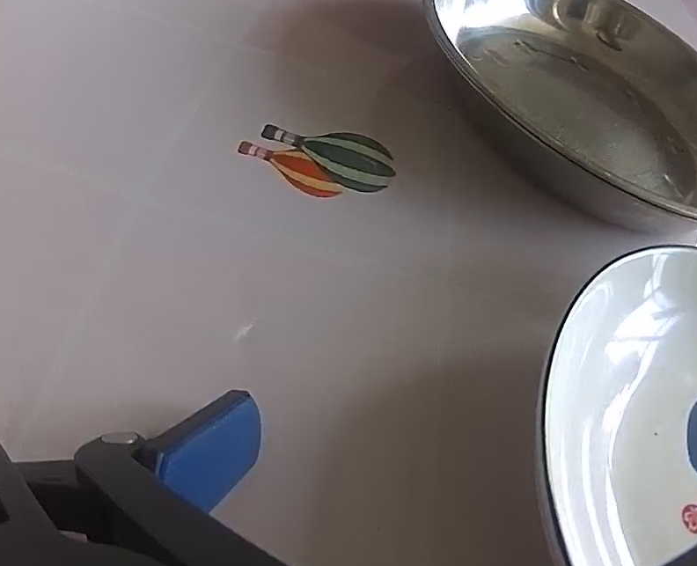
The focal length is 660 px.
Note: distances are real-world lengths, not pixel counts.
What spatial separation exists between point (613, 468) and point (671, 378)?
0.05 m

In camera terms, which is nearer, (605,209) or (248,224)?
(248,224)

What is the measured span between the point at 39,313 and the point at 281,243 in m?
0.08

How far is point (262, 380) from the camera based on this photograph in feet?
0.58

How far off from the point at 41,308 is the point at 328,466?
0.290 feet

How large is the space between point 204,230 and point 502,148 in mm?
126

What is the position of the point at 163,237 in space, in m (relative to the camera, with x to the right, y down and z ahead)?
(-0.057, -0.013, 0.194)

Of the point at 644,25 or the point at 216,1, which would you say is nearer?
the point at 216,1

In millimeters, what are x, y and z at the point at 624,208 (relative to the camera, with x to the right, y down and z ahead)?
(106, -29, 238)

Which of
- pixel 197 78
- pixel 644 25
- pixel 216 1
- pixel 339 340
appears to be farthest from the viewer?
pixel 644 25

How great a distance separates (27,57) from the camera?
0.22 metres

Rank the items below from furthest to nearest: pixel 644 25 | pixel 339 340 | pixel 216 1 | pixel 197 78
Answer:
pixel 644 25
pixel 216 1
pixel 197 78
pixel 339 340

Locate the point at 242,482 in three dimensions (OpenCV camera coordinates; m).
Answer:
(-0.027, 0.049, 0.157)

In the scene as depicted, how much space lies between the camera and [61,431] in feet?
0.49

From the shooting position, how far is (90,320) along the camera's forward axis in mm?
171

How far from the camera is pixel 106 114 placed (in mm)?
217

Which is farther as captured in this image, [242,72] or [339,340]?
[242,72]

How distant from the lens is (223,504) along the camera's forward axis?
0.15 metres

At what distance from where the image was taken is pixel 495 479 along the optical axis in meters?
0.18

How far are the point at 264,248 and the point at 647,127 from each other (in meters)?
0.23

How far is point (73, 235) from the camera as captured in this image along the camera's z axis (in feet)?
0.60

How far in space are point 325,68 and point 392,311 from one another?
12.2cm

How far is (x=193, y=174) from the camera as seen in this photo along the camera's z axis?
21.3 centimetres
